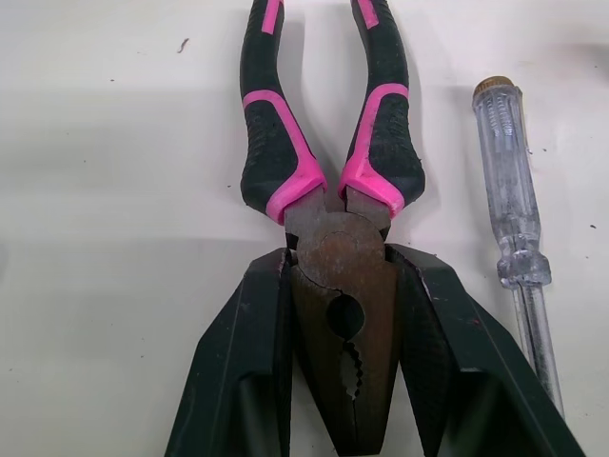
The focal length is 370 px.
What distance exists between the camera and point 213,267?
106 mm

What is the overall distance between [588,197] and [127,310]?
0.14 metres

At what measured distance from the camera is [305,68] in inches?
5.43

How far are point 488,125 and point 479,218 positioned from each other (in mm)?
28

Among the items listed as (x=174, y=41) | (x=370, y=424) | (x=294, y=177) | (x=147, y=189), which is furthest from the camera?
(x=174, y=41)

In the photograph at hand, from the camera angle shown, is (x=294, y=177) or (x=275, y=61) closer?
(x=294, y=177)

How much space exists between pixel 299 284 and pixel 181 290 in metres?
0.04

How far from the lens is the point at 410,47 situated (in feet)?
0.46

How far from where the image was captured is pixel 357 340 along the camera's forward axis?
76 mm

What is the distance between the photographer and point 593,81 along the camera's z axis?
0.13 m

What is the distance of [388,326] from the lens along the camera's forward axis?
3.07 inches

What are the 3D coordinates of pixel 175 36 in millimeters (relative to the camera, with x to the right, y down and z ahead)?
(-50, -75, 144)

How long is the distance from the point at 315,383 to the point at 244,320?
23 millimetres

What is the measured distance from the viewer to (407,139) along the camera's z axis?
0.334 ft

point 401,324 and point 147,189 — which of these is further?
point 147,189

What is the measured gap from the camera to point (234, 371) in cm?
5.9

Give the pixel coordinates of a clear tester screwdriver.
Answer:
(513, 229)

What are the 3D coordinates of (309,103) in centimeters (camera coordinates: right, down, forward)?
(0.2, -4.4, 13.1)
